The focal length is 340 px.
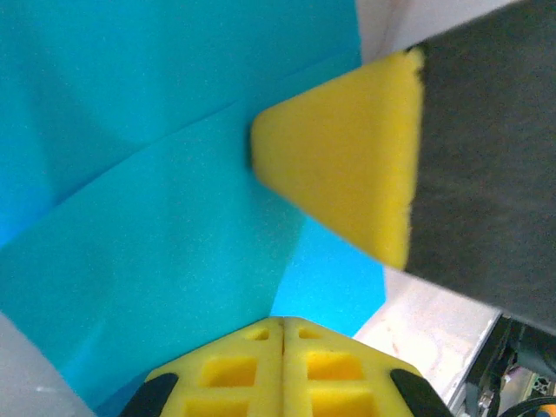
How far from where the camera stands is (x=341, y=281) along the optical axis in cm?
11.8

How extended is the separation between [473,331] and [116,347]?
0.28 meters

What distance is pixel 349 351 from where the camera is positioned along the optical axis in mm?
71

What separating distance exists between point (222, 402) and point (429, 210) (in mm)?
47

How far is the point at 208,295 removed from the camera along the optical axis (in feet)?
0.25

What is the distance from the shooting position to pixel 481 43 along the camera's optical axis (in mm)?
45

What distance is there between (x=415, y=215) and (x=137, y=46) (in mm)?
54

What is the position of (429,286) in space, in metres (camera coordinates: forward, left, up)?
(0.177, -0.079, -0.041)

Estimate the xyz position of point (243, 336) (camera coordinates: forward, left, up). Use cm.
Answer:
(7.9, 0.8, -3.0)

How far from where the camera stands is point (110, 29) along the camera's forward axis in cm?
5.5

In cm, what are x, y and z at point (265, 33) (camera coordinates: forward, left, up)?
(7.5, 0.3, 3.9)

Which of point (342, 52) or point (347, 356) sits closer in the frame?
point (347, 356)

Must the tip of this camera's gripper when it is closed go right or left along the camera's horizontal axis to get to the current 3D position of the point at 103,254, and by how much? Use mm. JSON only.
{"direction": "left", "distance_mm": 32}

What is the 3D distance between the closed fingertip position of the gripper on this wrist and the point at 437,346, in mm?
159

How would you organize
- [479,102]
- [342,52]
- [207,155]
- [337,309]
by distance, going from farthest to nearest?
1. [337,309]
2. [342,52]
3. [207,155]
4. [479,102]

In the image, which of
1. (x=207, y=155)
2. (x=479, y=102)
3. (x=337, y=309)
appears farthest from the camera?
(x=337, y=309)

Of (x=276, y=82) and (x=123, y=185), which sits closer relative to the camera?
(x=123, y=185)

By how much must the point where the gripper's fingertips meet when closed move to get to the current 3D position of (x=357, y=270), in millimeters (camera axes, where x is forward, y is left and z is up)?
(29, -27, 12)

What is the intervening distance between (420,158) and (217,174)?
0.133 feet

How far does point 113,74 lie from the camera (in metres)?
0.06

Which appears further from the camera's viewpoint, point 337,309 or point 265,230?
point 337,309

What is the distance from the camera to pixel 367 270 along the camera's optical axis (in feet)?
0.42

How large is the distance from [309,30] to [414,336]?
160 mm

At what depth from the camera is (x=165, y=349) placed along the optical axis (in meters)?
0.07

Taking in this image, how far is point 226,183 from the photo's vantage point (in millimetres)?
74

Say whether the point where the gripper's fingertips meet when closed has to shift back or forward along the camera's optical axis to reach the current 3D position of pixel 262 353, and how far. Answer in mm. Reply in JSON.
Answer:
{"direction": "back", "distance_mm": 22}

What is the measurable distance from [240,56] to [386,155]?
40 mm
